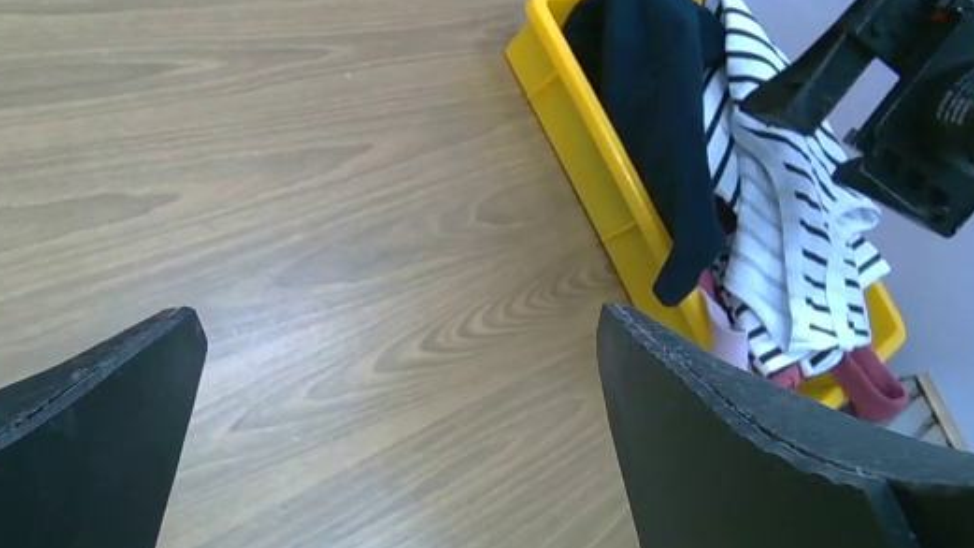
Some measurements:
Which way is the dark cloth @ (644, 43) from the fingertips, left or right, and how far?
Answer:
16.3 cm to the right.
Is the gripper going to be short of the dark cloth @ (644, 43) even after moving 20 cm in the direction it points? Yes or no?
Answer:
Yes.
How far do I shift left or right to line up with the striped cloth @ (799, 264)?
Answer:
25.5 cm to the right.
